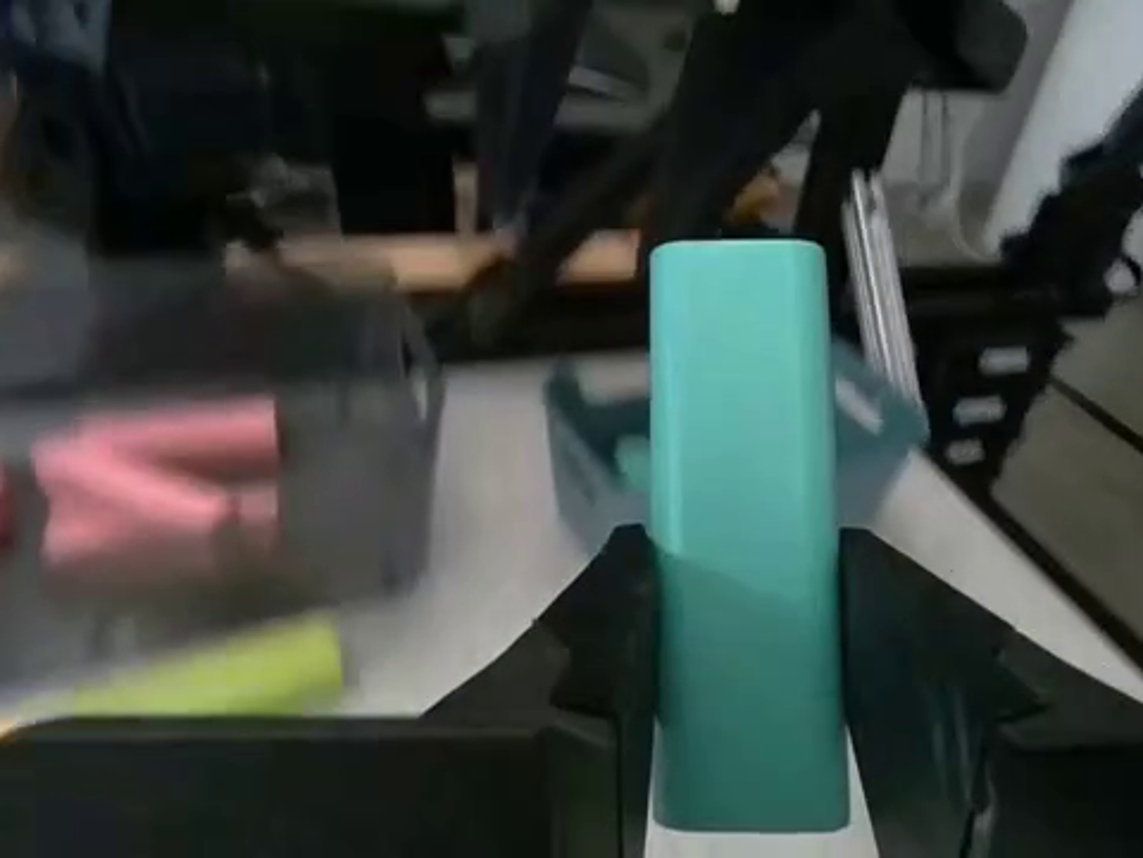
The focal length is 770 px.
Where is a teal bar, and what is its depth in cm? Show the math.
Position in the image: (748, 511)
Edge pixels: (653, 538), (837, 534)
Size in the image = sqrt((837 - 653)^2 + (538 - 534)^2) = 184 px
True size ≈ 2.3 cm
Depth = focal length * true size / size in the image = 770 * 2.3 / 184 = 9.6 cm
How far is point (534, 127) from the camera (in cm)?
16.0
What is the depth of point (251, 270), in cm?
35.5
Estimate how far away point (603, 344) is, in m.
0.46
